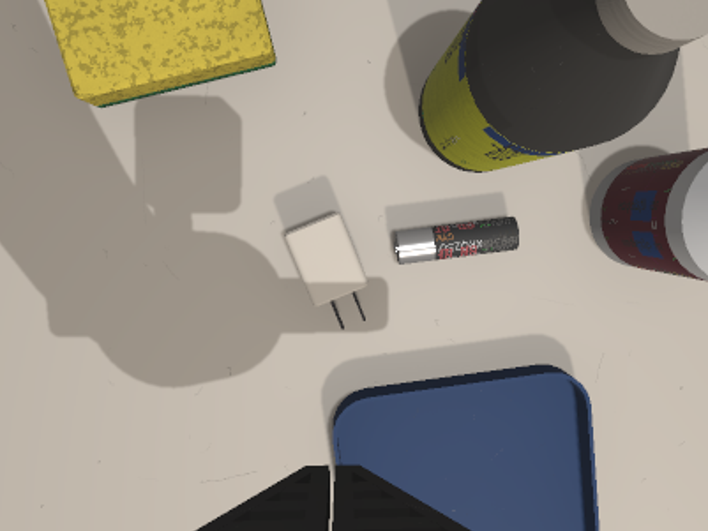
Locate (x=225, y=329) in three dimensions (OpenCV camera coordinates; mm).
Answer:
(-72, 36, 340)

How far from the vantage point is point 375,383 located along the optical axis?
0.346 meters

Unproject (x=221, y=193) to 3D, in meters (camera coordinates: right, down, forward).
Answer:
(-0.072, -0.039, 0.333)

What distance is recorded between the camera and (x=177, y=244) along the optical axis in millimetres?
335

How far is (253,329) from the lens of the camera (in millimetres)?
340

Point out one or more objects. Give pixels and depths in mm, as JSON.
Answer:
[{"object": "bottle", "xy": [581, 36], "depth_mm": 164}, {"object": "battery", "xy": [456, 240], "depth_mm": 321}, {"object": "sponge", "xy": [158, 11], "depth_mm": 295}, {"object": "tray", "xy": [491, 461], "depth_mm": 349}, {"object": "charger", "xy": [327, 261], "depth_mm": 318}]

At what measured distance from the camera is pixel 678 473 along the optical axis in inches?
14.05

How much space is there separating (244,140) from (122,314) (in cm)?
11.7

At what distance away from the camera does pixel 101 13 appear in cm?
29.5

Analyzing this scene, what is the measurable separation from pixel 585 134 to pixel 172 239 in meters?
0.224

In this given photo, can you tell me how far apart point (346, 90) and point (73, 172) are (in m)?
0.152

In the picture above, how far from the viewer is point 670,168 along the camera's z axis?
274 mm

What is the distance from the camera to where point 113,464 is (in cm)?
34.5

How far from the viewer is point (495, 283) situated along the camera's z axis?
34.3 centimetres
